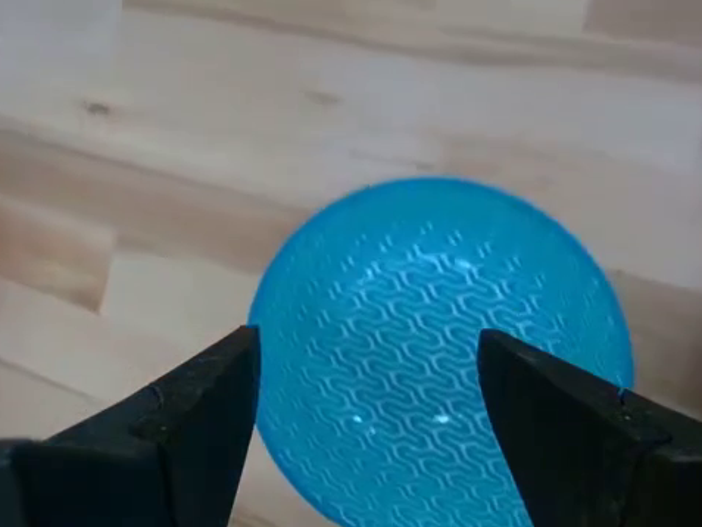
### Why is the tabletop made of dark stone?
It isn't; it looks like pale wood.

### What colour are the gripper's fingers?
Black

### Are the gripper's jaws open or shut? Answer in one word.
Open

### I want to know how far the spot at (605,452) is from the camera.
It's 2.6 inches away.

